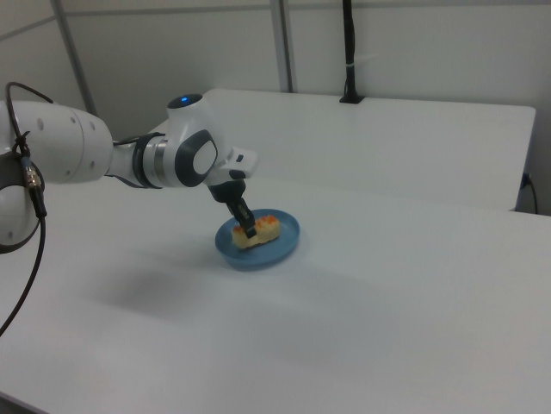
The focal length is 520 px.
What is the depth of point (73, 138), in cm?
69.7
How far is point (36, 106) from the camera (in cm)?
67.7
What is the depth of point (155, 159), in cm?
92.9
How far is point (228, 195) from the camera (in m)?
1.074
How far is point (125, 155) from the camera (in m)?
0.952
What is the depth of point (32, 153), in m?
0.653
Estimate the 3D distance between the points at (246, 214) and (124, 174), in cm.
26.5
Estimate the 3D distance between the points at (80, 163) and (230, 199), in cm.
40.5
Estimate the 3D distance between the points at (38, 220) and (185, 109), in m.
0.397
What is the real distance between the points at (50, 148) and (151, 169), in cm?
27.5
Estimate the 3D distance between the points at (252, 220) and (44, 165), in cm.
50.8
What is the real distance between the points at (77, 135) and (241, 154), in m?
0.392
